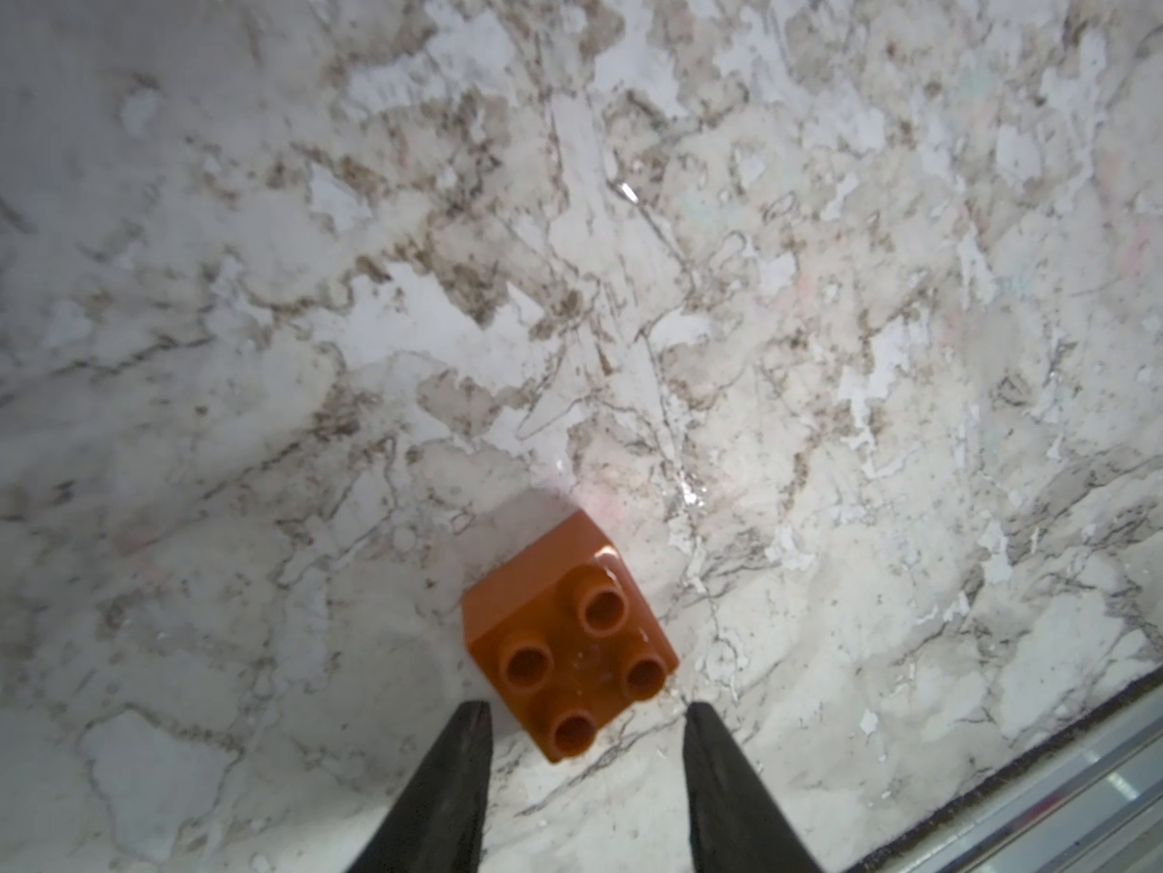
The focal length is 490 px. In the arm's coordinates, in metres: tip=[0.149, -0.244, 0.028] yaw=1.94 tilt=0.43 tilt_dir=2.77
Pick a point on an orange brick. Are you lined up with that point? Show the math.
Orange brick: pixel (571, 641)
Spot straight below the gripper: (579, 722)
Error right in the picture ≈ -0.002 m
Error up in the picture ≈ 0.016 m
Picture right, in the arm's axes = (cos(yaw), sin(yaw)) = (cos(1.94), sin(1.94)) = (-0.361, 0.933)
Picture up, in the arm's axes = (-sin(yaw), cos(yaw)) = (-0.933, -0.361)
Move = error right · picture right + error up · picture up = -0.002 · (-0.361, 0.933) + 0.016 · (-0.933, -0.361) = (-0.014, -0.008) m
Goal = tip + move = (0.149, -0.244) + (-0.014, -0.008) = (0.135, -0.252) m
Distance to move = √((-0.014)² + (-0.008)²) = 0.016 m
Lined up (within 0.02 m)? 0.016 < 0.02, so yes
